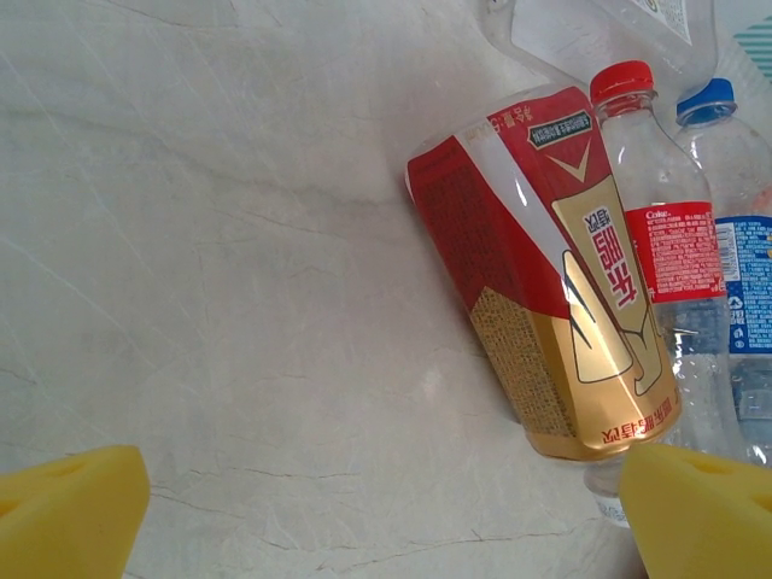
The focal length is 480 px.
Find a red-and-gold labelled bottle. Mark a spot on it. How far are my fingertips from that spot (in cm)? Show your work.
Where the fingertips would meet: pixel (383, 470), depth: about 9.3 cm
Red-and-gold labelled bottle: pixel (555, 278), depth: about 16.4 cm
Forward = object depth - fingertip depth = 16.4 - 9.3 = 7.1 cm
Right of the fingertips: about 6.0 cm
Down from the fingertips: about -4.0 cm
Total distance = sqrt(forward^2 + right^2 + down^2) = sqrt(7.1^2 + 6.0^2 + (-4.0)^2) = 10.1 cm
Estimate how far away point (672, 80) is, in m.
0.27
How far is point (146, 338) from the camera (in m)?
0.15
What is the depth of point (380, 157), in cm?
20.5
